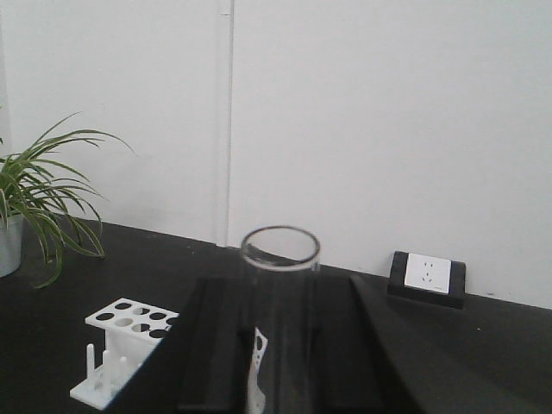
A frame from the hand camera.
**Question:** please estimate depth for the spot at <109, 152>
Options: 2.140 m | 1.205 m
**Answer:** 1.205 m

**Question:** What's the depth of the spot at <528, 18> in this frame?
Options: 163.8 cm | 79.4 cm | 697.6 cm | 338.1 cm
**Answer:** 79.4 cm

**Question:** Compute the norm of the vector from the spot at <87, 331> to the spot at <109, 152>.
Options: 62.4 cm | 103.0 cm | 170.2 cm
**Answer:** 62.4 cm

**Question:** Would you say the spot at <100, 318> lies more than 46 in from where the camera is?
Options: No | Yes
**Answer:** No

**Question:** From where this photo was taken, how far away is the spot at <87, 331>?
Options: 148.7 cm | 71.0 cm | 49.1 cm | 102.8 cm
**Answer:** 71.0 cm

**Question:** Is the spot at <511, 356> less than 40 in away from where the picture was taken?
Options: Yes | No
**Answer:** Yes

